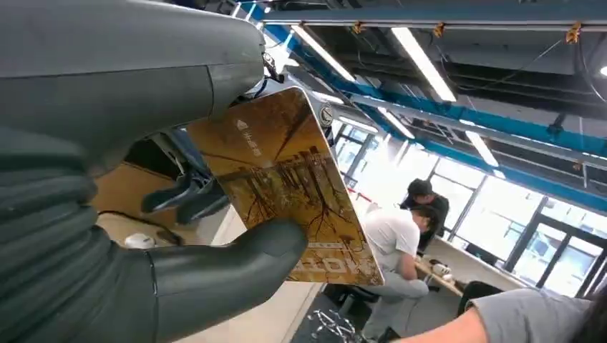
<question>What is the distance between the camera and the spot at column 127, row 166? (Unit: mm) Format: JSON</question>
<answer>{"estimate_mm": 742}</answer>
<question>For this image, is the spot at column 131, row 230 less than 440 millimeters away from the camera? Format: JSON</question>
<answer>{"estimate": false}</answer>
<question>How much distance separates the camera from the spot at column 149, row 221? (Unit: mm) Format: JSON</question>
<answer>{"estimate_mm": 788}</answer>
<question>For the log: distance between the spot at column 131, row 230 and the spot at column 127, row 166? (Unit: mm) Format: JSON</question>
<answer>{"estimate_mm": 155}</answer>
